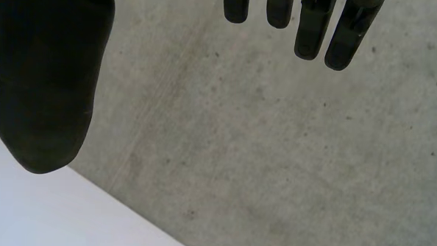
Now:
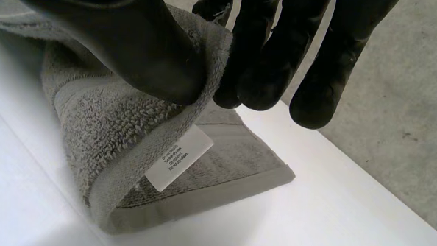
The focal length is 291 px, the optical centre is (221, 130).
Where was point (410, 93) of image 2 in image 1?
[268, 215]
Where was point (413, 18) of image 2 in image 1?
[257, 156]
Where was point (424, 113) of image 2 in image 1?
[281, 230]
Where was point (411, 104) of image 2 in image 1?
[270, 224]
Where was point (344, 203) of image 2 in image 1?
out of view
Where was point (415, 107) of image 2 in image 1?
[273, 226]
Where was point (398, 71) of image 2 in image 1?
[255, 197]
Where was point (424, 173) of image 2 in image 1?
out of view
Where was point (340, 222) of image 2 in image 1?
out of view
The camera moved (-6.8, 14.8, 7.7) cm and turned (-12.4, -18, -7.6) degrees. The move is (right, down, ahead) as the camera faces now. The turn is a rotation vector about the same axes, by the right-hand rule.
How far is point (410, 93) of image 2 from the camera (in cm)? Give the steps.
In image 1: (268, 215)
Lens distortion: small
Without the rotation = (268, 215) rotated by (12.4, 18, 7.6) degrees = (357, 167)
Shift in y = 167 − 93 = 74 px
Pixels from centre = 167 − 130 = 37 px
Depth = (focal length × move down − pixels from centre × move ahead) ÷ shift = (291 × 14.8 − 37 × 7.7) ÷ 74 = (4306.8 − 284.9) ÷ 74 = 4021.9 ÷ 74 = 54.4 cm
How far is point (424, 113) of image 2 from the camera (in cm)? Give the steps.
In image 1: (281, 230)
Lens distortion: small
Without the rotation = (281, 230) rotated by (12.4, 18, 7.6) degrees = (369, 184)
Shift in y = 184 − 113 = 71 px
Pixels from centre = 184 − 130 = 54 px
Depth = (focal length × move down − pixels from centre × move ahead) ÷ shift = (291 × 14.8 − 54 × 7.7) ÷ 71 = (4306.8 − 415.8) ÷ 71 = 3891 ÷ 71 = 54.8 cm
